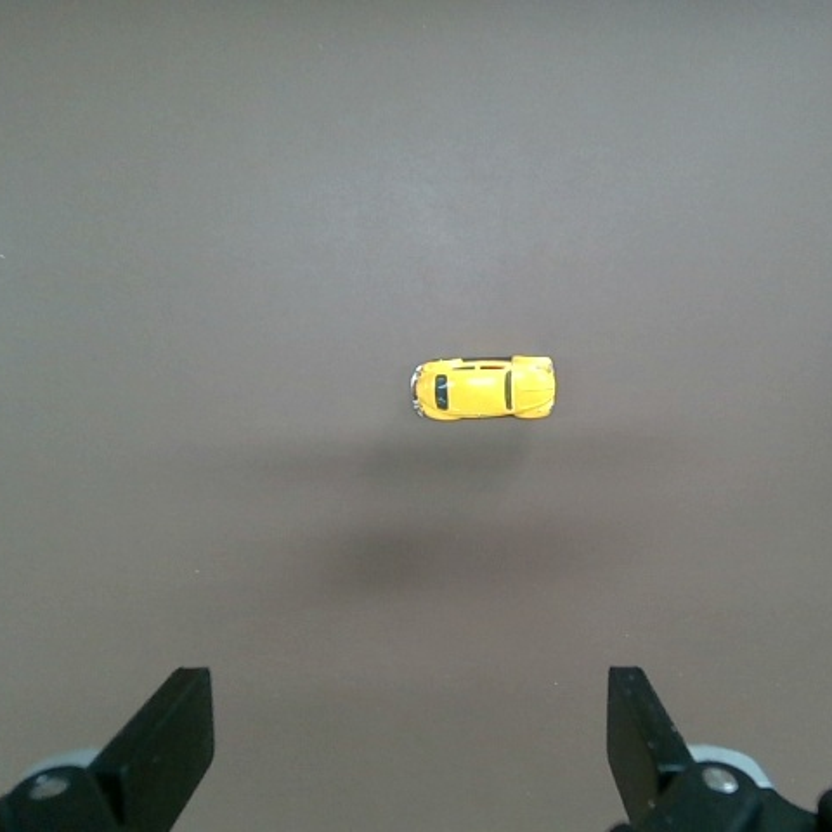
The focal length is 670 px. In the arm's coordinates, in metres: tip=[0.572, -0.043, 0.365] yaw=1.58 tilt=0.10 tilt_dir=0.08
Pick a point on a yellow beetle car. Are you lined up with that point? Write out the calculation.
Yellow beetle car: at (451, 389)
Going straight down, the gripper lands at: (437, 419)
Gap right in the image ≈ 0.012 m
Gap up in the image ≈ 0.024 m
Image right, in the arm's axes = (cos(yaw), sin(yaw)) = (cos(1.58), sin(1.58)) = (-0.009, 1.000)
Image up, in the arm's axes = (-sin(yaw), cos(yaw)) = (-1.000, -0.009)
Move = gap right × image right + gap up × image up = 0.012 × (-0.009, 1.000) + 0.024 × (-1.000, -0.009) = (-0.024, 0.012) m
Goal = tip + move = (0.572, -0.043) + (-0.024, 0.012) = (0.548, -0.031) m
Length of the move = √((-0.024)² + 0.012²) = 0.027 m
Lined up (within 0.02 m)? 0.027 ≥ 0.02, so no
